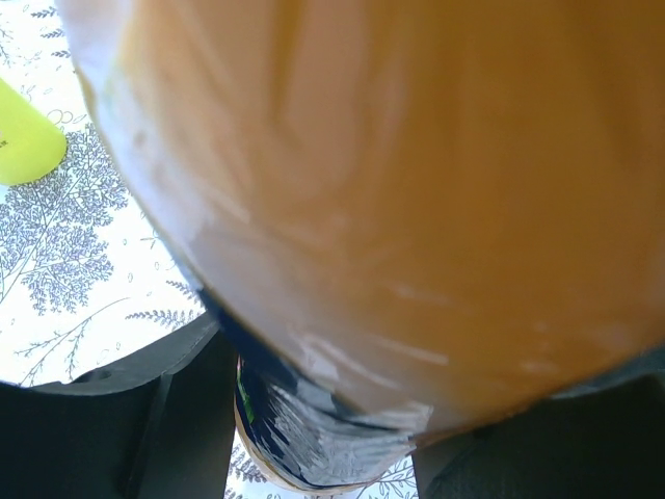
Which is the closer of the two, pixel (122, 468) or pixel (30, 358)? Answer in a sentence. For pixel (122, 468) versus pixel (30, 358), closer to the camera is pixel (122, 468).
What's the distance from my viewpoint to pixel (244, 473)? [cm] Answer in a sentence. In camera coordinates, pixel (244, 473) has a depth of 20.0 cm.
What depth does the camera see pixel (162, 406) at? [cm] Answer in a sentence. The camera is separated from pixel (162, 406) by 7.0 cm.
